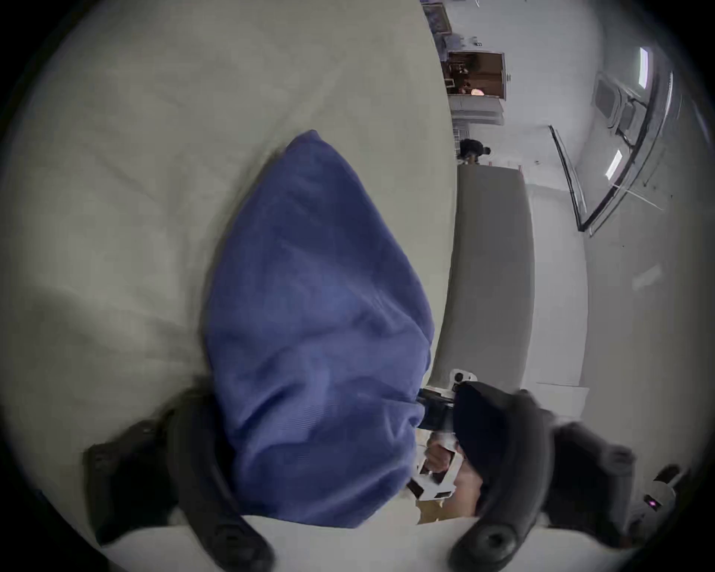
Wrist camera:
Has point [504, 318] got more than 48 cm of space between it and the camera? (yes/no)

yes

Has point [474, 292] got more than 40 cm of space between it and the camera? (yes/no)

yes

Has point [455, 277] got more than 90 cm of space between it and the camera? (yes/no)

yes

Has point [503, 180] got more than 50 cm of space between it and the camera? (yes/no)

yes

